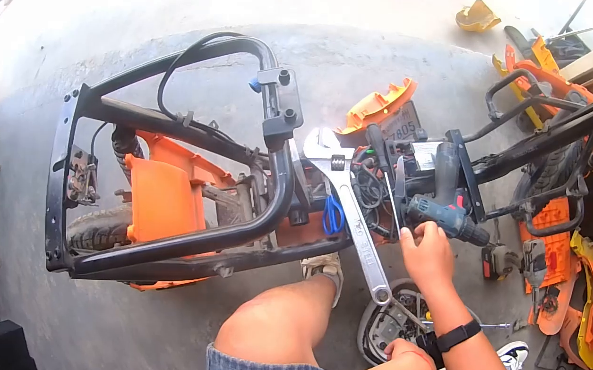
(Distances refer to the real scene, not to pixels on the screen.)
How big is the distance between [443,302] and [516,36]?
1.673 m

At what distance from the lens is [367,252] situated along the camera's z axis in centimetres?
50.1

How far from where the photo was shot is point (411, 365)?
0.277 m

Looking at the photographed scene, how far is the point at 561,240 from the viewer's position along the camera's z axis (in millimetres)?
752

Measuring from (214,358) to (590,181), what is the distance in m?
1.165

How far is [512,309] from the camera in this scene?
771 millimetres

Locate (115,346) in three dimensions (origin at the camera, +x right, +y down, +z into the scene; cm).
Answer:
(-65.2, 50.8, 73.8)

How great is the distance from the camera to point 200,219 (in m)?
0.561

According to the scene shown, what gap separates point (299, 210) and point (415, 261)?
228mm

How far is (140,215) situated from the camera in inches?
14.10

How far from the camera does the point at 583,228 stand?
673mm

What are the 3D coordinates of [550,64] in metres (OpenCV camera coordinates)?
(1.041, -0.581, 0.817)

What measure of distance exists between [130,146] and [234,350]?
0.322m

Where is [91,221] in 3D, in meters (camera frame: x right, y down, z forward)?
(-0.381, 0.050, 0.433)

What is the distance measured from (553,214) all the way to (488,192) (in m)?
0.329

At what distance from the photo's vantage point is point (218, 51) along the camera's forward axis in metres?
0.292

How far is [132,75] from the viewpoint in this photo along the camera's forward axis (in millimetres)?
282

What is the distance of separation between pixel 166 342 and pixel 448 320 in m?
0.813
